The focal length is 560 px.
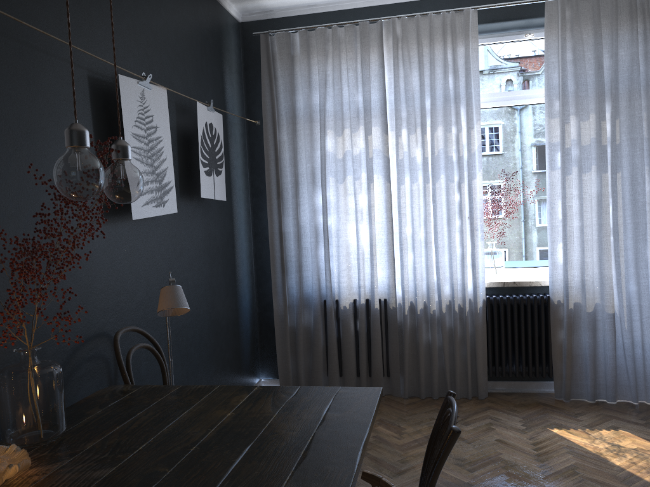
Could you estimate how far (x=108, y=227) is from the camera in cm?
257

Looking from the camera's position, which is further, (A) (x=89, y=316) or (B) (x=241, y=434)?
(A) (x=89, y=316)

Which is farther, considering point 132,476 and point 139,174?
point 139,174

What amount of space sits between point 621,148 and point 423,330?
184cm

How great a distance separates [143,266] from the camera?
2.87 meters

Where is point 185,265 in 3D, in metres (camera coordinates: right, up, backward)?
(-0.83, -0.08, -3.33)

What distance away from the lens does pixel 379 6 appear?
4.23 metres

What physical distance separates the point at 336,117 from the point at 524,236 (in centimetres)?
171

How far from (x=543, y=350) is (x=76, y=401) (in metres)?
3.09

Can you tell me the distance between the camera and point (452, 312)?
406cm

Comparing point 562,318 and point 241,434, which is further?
point 562,318

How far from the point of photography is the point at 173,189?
9.90 ft

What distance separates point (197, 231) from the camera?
138 inches

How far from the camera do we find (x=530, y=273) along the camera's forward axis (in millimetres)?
4331

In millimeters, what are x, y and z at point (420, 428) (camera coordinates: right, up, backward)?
(608, -1121, -3585)

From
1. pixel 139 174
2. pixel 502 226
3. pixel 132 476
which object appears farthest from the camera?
pixel 502 226

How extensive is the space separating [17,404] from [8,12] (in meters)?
1.38

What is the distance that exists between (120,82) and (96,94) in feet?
0.38

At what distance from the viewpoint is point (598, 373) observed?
3.93 meters

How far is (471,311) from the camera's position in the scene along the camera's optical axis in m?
4.09

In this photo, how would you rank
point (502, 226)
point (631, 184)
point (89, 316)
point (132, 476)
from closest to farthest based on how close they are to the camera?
point (132, 476) → point (89, 316) → point (631, 184) → point (502, 226)

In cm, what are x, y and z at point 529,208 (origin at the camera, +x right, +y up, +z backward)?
(157, 33, -432)

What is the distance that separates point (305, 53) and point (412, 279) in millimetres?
1851
